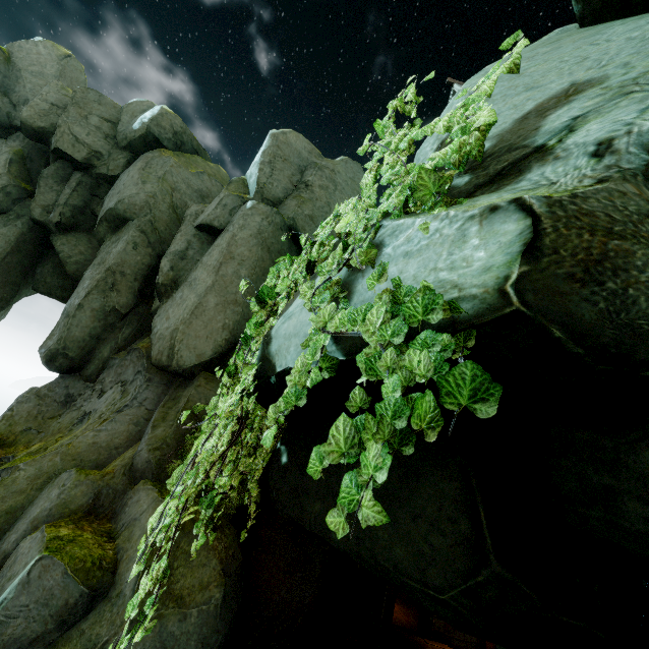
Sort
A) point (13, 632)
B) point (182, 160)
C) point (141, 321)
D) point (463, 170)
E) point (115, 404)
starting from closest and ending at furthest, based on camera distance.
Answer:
point (463, 170) → point (13, 632) → point (115, 404) → point (141, 321) → point (182, 160)

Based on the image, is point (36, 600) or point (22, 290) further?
point (22, 290)

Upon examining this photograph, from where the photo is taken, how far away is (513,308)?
3.99 feet

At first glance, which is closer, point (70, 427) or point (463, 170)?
point (463, 170)

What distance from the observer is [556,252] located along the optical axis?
116 centimetres

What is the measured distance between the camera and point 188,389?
735 cm

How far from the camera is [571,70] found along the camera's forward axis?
2132 mm

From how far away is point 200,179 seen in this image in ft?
37.7

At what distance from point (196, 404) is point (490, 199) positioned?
21.5 ft

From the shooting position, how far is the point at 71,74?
46.3 ft

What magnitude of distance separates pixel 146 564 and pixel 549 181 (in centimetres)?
567

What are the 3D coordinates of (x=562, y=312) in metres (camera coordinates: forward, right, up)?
(1.18, 0.86, 0.04)

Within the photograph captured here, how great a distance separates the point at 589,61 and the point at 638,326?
2.03 meters

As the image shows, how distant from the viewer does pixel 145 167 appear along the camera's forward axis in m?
10.3

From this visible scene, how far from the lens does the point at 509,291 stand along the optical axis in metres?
1.21

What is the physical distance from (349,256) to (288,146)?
33.0 feet

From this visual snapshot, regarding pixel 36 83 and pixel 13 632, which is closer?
pixel 13 632

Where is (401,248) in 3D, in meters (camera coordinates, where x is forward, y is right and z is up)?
(1.78, 0.42, 0.41)

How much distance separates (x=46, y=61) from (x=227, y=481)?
18.8 metres

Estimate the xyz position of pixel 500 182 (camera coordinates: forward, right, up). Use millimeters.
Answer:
(1733, 939, 754)

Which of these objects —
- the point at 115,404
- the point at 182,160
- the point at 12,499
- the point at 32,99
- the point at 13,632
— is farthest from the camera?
the point at 32,99

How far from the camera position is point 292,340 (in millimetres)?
2664

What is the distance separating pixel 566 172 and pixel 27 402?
11.6 metres
